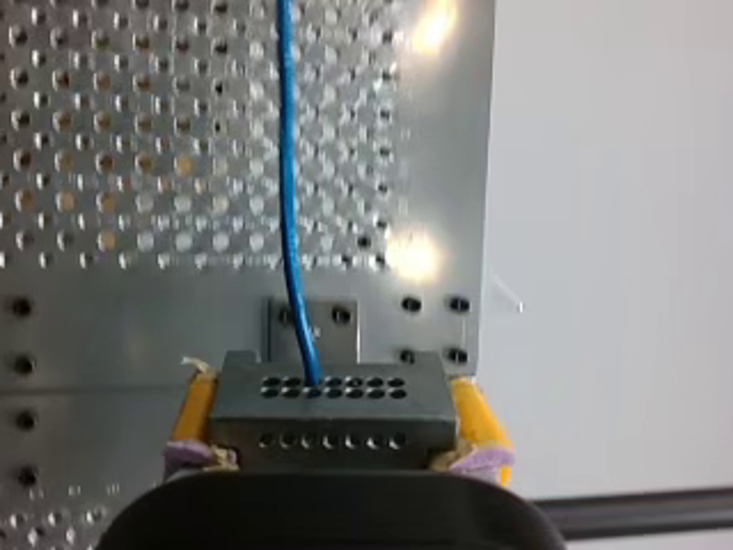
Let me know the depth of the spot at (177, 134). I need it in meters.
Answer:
0.363 m
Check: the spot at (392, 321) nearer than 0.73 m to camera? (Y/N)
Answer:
Y
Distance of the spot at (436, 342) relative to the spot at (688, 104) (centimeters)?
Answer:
21.5 cm
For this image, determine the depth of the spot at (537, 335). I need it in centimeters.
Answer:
44.0 cm
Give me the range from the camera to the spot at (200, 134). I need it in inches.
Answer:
14.4 in
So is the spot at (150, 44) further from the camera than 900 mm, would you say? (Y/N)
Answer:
N
